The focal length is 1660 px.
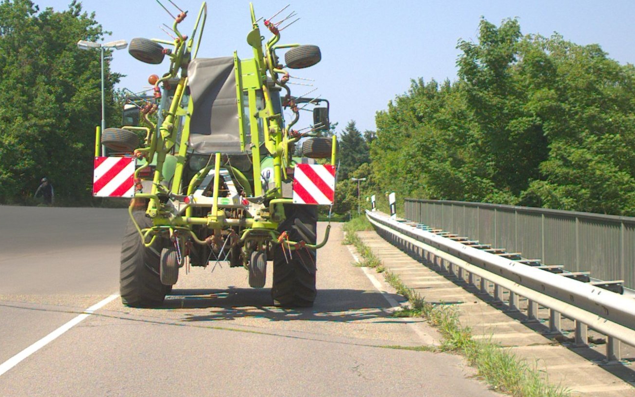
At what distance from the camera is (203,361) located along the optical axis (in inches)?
545

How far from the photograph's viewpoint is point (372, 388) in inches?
483

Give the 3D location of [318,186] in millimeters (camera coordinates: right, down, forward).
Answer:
(15, -119, 16763)

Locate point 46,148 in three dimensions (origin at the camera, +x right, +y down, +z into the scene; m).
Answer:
(-11.16, -2.03, 68.23)

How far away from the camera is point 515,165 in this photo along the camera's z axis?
1744 inches

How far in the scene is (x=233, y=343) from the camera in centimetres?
1538

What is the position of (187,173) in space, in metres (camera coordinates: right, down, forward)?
(-1.37, -0.26, 17.44)

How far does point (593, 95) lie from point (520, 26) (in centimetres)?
406

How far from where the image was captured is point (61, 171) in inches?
2863

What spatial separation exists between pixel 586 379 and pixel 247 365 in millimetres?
2858

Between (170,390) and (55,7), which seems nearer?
(170,390)

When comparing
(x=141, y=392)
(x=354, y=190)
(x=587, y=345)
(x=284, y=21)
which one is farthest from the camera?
(x=284, y=21)

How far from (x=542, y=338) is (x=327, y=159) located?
4.47 m

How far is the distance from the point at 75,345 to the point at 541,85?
1273 inches

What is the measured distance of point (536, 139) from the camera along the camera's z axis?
44.6 meters

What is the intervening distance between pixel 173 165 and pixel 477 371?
213 inches

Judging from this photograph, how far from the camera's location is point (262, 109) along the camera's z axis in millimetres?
17443

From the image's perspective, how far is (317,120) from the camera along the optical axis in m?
17.3

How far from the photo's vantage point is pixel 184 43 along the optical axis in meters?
17.7

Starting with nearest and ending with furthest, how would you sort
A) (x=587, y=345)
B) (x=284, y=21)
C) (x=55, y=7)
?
(x=587, y=345) < (x=284, y=21) < (x=55, y=7)

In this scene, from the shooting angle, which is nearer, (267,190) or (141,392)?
(141,392)

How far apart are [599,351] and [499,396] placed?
7.37 ft

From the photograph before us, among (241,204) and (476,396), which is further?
(241,204)
